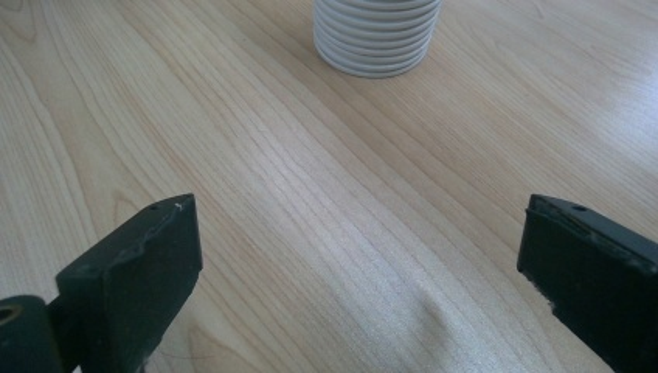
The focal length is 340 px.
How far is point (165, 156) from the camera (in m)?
0.165
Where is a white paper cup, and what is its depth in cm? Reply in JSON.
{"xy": [371, 33], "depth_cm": 17.2}
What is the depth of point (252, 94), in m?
0.188
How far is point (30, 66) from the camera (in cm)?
19.8
